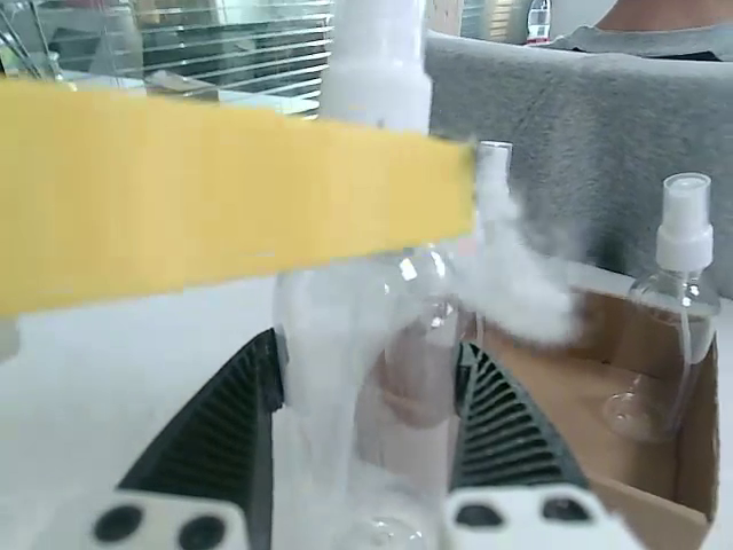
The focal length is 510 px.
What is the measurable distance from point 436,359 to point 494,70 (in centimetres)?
39.6

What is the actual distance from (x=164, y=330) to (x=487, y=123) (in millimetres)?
325

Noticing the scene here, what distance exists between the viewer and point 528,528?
0.236 feet

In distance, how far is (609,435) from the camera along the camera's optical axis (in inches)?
12.22

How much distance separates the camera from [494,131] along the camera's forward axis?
1.529ft

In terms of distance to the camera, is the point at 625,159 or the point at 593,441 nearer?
the point at 593,441

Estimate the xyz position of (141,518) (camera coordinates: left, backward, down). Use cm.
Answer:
(3.3, -7.1, 3.3)

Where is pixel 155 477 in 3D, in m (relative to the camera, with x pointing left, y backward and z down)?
(0.036, -0.083, 0.032)

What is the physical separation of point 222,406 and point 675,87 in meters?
0.415

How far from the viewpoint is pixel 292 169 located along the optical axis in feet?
0.270

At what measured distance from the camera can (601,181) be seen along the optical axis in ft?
1.436

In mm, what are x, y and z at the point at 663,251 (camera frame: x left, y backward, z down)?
(-132, -241, -11)

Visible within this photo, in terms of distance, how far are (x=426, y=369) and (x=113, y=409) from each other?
27.2cm

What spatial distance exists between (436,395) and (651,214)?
381mm

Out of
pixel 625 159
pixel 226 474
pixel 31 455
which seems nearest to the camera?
pixel 226 474

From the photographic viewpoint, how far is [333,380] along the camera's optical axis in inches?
4.64

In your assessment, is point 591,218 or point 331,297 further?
point 591,218

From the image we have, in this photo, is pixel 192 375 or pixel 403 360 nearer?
pixel 403 360

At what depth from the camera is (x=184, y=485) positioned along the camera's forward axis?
8.4cm

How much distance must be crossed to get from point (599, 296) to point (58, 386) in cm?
34.8

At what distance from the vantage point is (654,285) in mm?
257

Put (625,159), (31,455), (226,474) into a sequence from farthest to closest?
(625,159), (31,455), (226,474)

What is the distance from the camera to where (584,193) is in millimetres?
448
